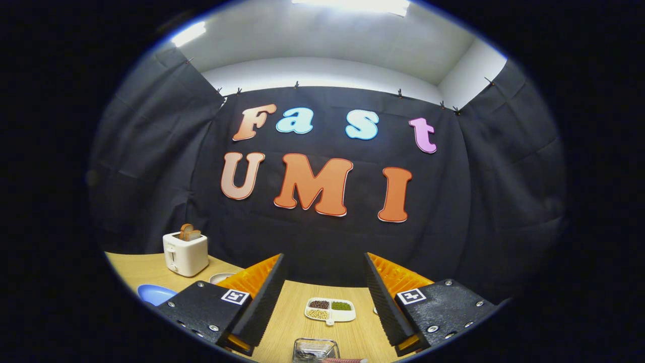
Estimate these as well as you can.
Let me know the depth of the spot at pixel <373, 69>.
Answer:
114.9 cm
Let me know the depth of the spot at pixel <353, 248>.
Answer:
69.5 cm
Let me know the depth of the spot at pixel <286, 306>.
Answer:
37.7 cm
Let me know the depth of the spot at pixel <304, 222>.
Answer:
73.2 cm
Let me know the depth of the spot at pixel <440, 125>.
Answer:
77.8 cm
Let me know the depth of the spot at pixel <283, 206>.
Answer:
75.1 cm
